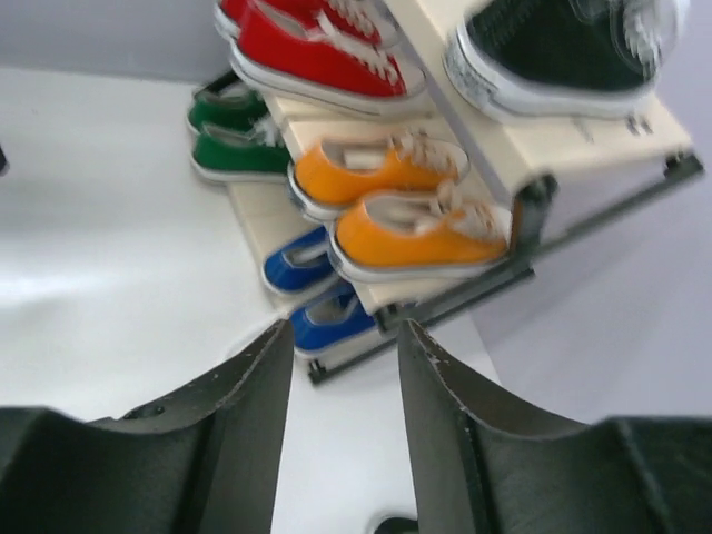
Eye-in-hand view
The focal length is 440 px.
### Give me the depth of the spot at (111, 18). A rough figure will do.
67 cm

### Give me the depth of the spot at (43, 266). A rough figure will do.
52 cm

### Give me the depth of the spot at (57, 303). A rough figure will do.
51 cm

